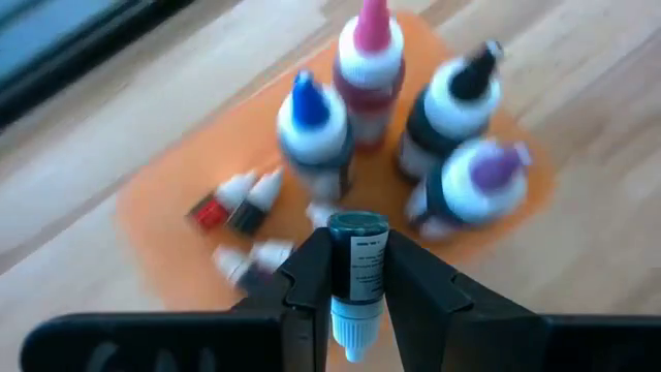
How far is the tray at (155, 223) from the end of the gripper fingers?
About 175 mm.

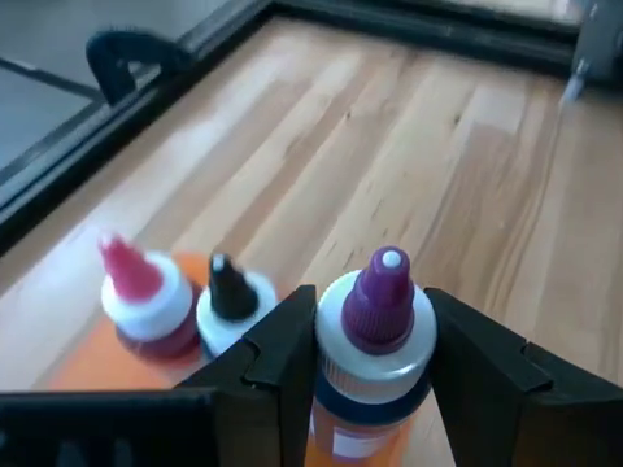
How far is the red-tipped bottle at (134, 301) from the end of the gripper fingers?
About 80 mm.

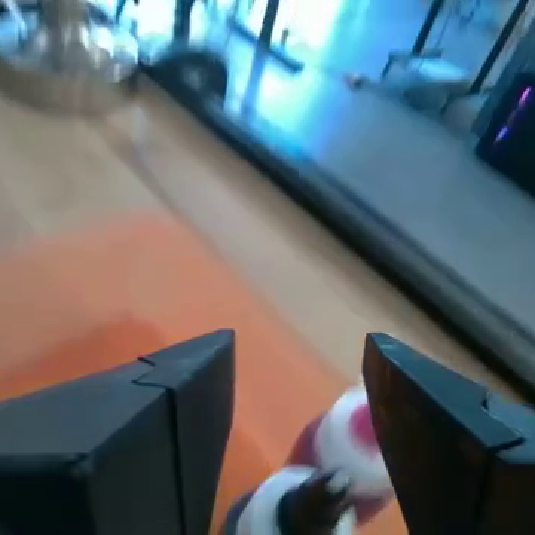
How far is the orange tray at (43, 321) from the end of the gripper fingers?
About 196 mm.

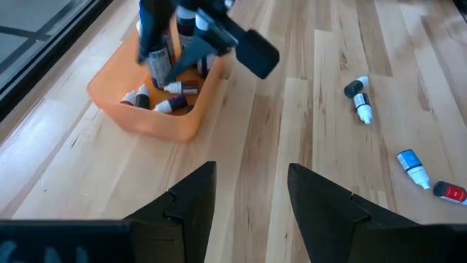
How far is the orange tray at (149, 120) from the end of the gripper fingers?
About 196 mm.

